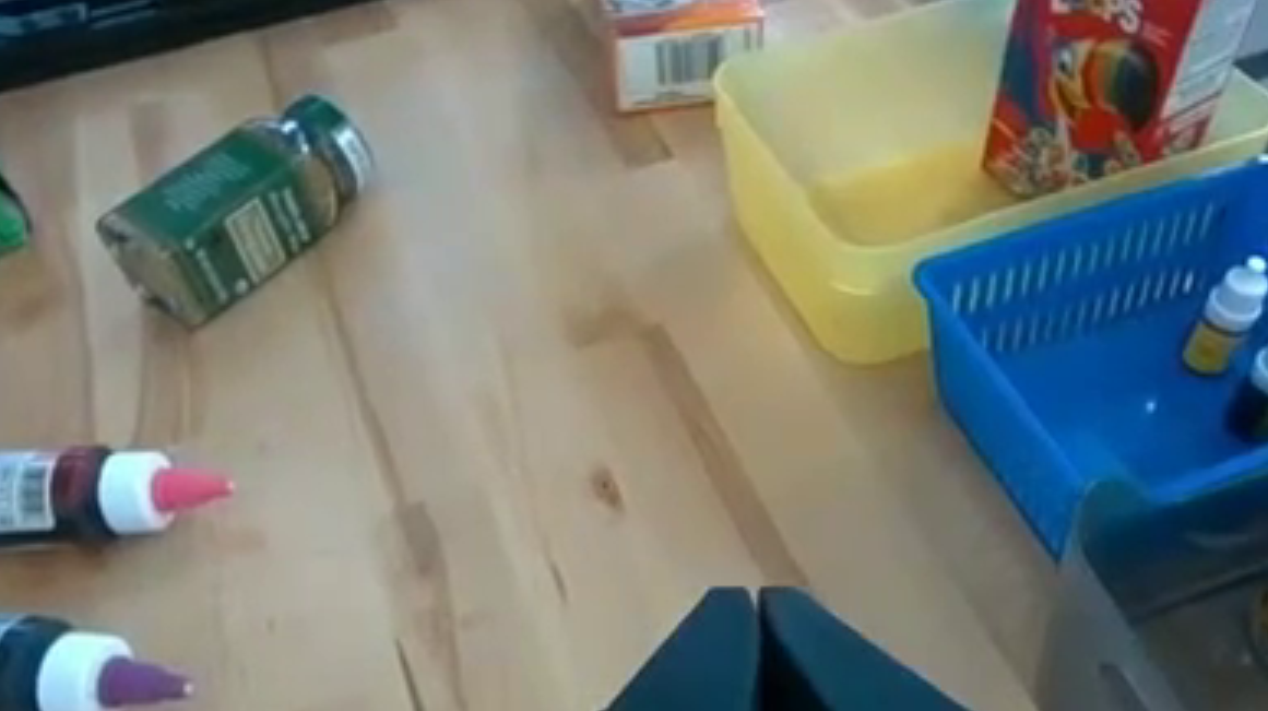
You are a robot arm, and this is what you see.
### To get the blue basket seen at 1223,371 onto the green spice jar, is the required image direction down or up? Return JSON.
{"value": "up"}

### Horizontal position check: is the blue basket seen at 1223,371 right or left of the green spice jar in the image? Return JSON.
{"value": "right"}

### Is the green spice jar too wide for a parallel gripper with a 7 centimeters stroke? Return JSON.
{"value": false}

